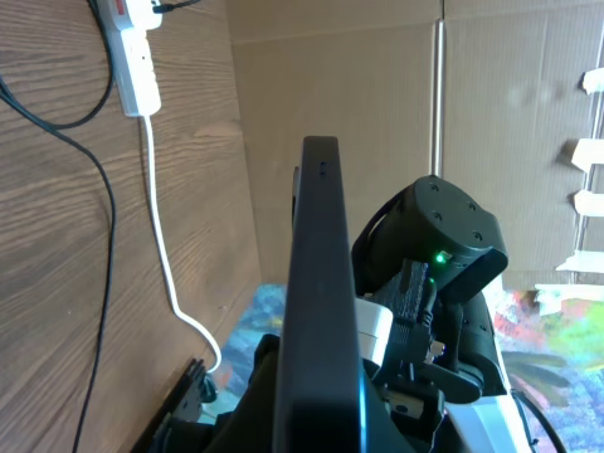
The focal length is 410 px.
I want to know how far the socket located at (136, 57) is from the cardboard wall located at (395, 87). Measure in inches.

Roughly 21.6 in.

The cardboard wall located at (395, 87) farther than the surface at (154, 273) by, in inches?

Just about 10.9 in.

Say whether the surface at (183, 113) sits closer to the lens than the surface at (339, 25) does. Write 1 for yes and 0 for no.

1

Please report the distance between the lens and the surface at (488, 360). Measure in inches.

The surface at (488, 360) sits about 11.0 in away.

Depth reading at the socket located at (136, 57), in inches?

Maybe 20.2 in.

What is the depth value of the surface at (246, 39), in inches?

It's 35.1 in away.

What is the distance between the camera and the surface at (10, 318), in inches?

Roughly 14.3 in.

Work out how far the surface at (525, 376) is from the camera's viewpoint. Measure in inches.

41.9 in, roughly.

